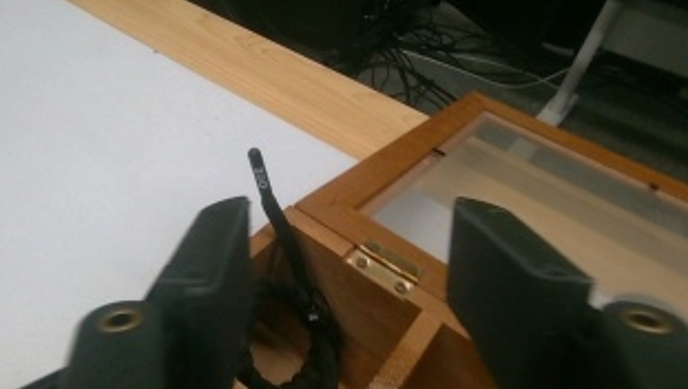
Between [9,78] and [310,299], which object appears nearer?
[310,299]

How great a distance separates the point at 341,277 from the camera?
6.80 inches

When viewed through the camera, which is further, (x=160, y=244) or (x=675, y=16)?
(x=675, y=16)

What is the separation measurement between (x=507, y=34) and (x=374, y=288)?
168.4cm

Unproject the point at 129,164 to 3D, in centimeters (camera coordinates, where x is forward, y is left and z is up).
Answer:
(25.8, 11.9, 1.7)

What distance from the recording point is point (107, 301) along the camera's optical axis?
0.647 feet

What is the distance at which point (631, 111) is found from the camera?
167.0cm

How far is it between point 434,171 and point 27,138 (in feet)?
0.746

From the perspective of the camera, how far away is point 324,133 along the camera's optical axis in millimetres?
329

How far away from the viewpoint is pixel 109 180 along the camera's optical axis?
0.809 feet

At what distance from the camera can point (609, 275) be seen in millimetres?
236

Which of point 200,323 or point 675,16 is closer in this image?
point 200,323

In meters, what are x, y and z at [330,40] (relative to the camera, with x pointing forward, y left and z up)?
(1.585, 0.046, 0.502)

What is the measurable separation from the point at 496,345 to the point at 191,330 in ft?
0.166

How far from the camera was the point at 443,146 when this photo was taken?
0.844ft

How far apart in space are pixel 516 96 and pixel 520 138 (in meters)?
1.497

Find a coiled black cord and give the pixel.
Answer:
(301, 352)

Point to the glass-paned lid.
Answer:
(563,200)

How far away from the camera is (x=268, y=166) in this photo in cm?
27.2
